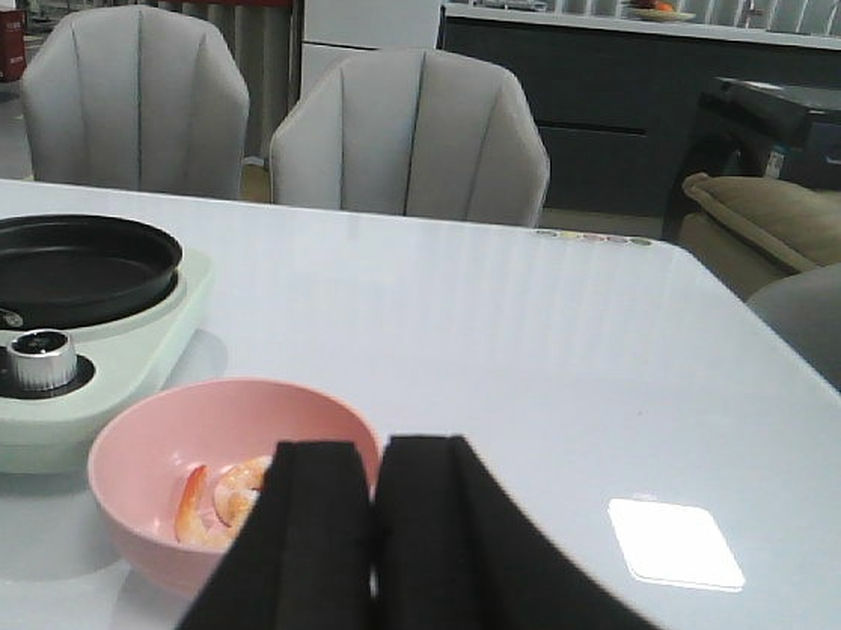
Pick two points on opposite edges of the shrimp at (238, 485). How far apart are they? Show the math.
Physical span ≈ 3.7 cm
Opposite edges: (221, 520), (252, 458)
Apparent span = sqrt((252 - 221)^2 + (520 - 458)^2) = 69 px
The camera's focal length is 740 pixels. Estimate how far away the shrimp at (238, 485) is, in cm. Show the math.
Distance = focal length * physical span / apparent span = 740 * 3.7 / 69 = 39.7 cm
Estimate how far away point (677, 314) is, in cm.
69.1
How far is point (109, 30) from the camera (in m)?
1.702
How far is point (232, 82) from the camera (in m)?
1.672
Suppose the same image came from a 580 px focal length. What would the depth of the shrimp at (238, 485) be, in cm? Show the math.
Distance = focal length * physical span / apparent span = 580 * 3.7 / 69 = 31.1 cm
